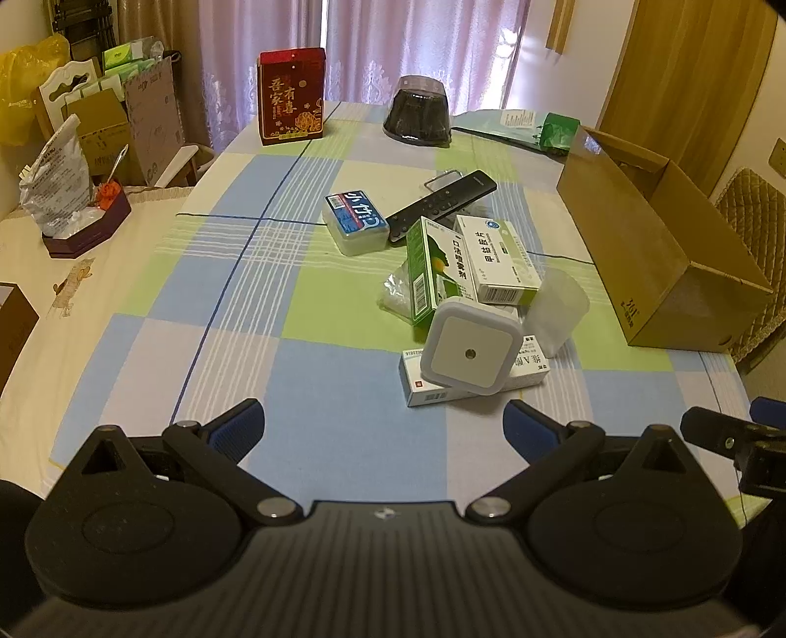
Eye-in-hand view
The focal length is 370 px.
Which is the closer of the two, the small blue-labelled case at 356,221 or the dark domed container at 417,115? small blue-labelled case
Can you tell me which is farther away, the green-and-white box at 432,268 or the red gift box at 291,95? red gift box
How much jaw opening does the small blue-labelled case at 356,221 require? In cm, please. 5.8
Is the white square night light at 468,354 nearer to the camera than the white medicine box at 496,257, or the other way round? white square night light
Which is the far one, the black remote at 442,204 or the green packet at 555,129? green packet
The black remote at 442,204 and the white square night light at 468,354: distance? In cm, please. 22.8
